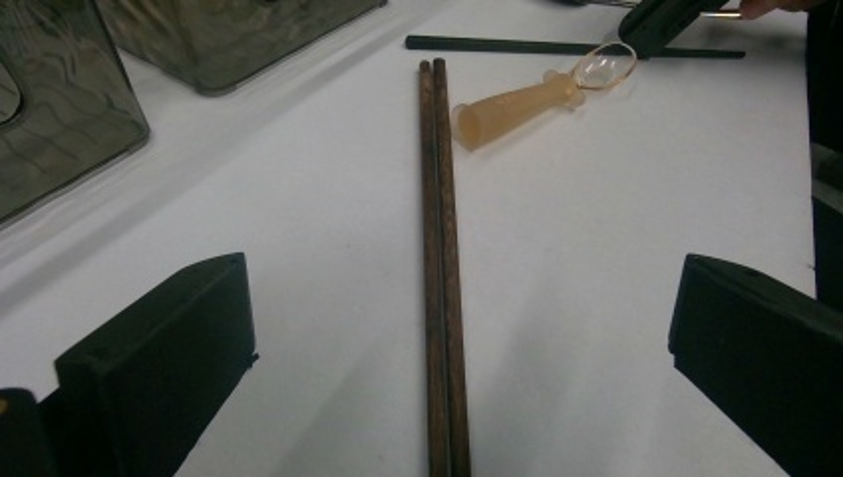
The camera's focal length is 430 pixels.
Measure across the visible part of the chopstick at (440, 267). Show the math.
Actual size ≈ 1.1 cm
Opposite edges: (425, 268), (457, 267)
Size in pixels = sqrt((457 - 425)^2 + (268 - 267)^2) = 32 px
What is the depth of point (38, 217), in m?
0.148
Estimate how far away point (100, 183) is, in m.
0.160
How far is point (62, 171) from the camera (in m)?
0.152
